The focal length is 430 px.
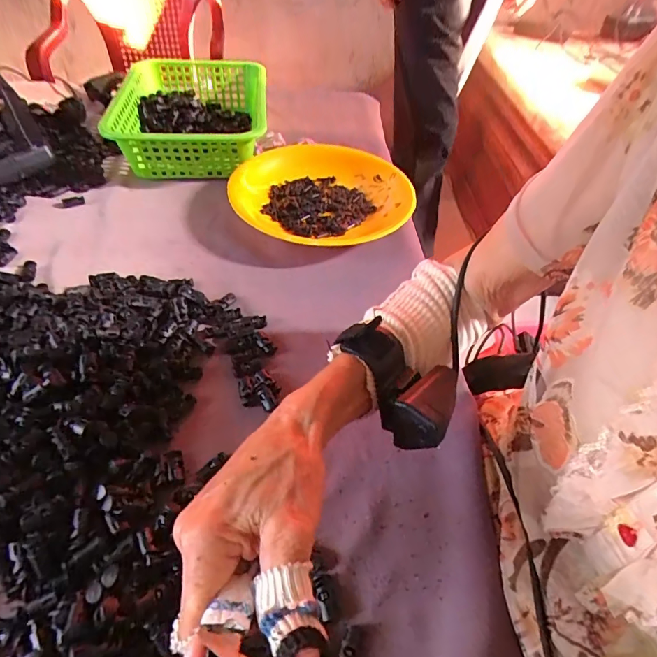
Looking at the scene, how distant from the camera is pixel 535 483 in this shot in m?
0.29

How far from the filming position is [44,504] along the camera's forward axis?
293mm

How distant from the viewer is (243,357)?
41.6cm

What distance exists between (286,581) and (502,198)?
1.43m

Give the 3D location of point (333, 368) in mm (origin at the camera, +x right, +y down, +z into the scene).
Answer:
(3, 25, 268)

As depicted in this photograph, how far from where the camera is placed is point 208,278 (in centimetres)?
50.2

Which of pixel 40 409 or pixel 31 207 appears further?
pixel 31 207

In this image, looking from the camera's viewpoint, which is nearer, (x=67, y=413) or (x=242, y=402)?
(x=67, y=413)

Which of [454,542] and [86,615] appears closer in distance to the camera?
[86,615]

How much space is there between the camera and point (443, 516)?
1.083 feet

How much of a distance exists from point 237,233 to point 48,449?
342 millimetres

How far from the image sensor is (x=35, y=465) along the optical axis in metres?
0.30

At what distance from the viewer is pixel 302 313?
1.797 feet

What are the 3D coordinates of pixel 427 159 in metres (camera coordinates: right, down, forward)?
(0.229, -0.392, 0.984)

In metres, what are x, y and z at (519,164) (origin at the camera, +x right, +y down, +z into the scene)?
(0.615, -0.528, 1.370)

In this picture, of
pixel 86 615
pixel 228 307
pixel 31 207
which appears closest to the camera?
pixel 86 615

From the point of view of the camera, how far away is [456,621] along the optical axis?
28.5 cm

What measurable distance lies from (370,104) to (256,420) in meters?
0.74

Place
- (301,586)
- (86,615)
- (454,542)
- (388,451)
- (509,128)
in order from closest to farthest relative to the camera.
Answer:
(301,586)
(86,615)
(454,542)
(388,451)
(509,128)

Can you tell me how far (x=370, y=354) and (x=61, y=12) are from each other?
4.923ft

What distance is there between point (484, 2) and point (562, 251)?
98.5 centimetres

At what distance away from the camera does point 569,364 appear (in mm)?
262

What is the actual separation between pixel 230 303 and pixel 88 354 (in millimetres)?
147
